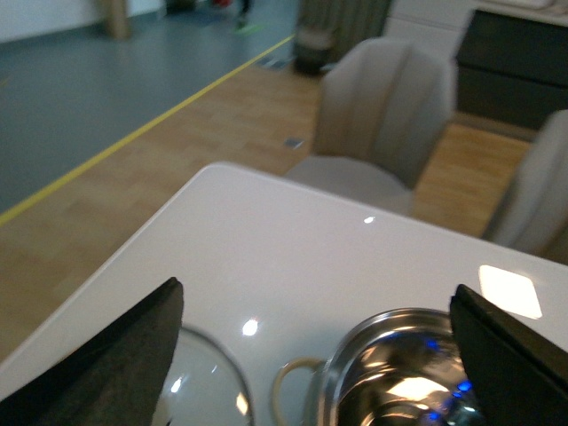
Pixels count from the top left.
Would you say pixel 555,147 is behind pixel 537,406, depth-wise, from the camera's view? yes
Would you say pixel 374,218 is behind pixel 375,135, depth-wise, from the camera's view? no
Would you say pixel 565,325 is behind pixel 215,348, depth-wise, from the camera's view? yes
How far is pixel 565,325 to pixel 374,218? approximately 355 mm
